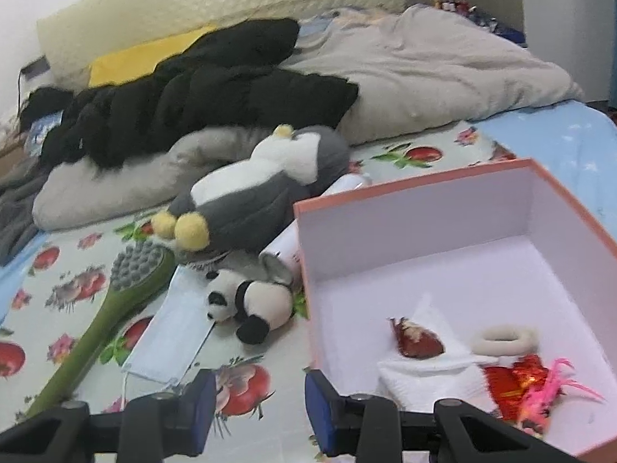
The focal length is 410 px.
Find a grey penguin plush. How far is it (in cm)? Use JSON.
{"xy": [241, 205], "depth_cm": 52.3}
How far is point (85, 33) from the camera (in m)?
1.604
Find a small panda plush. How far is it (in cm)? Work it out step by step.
Pixel: (259, 305)
Edge pixels: (207, 298), (287, 320)
Span in the image = sqrt((287 - 207)^2 + (320 - 298)^2) = 83 px
Physical span ≈ 9.7 cm
Depth = focal length * physical span / span in the image = 410 * 9.7 / 83 = 47.9 cm
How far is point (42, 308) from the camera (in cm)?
64.1
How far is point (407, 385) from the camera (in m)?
0.340
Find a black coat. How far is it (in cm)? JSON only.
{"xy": [226, 79], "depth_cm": 68.8}
